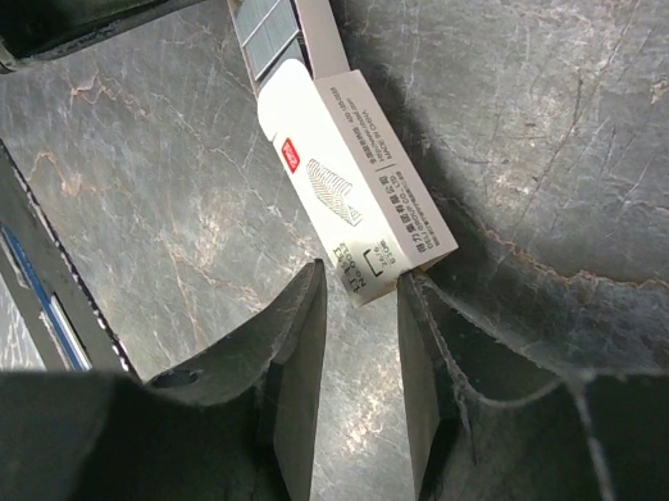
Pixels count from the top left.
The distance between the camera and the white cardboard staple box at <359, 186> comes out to 5in.
